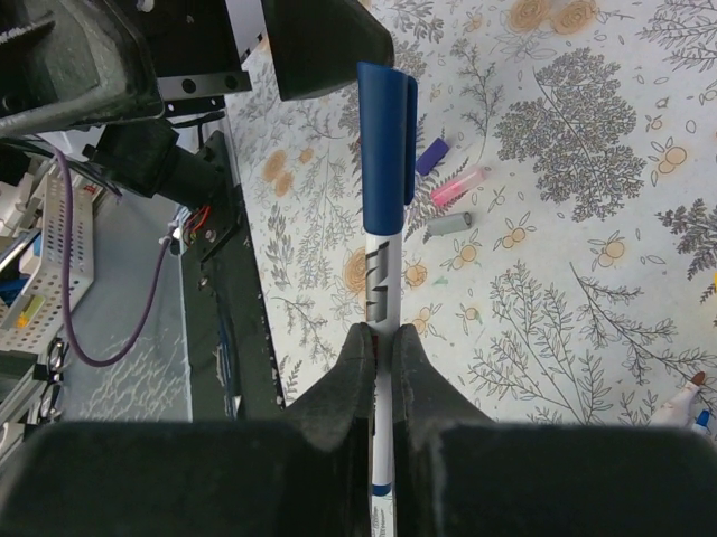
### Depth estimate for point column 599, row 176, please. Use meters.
0.279 m.

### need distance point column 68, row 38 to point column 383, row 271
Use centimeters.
10.9 cm.

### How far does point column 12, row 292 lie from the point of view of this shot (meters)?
0.837 m.

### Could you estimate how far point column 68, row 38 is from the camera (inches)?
5.5 in.

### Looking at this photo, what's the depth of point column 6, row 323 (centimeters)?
81.5 cm.

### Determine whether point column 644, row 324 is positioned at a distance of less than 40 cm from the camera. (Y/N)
Y.

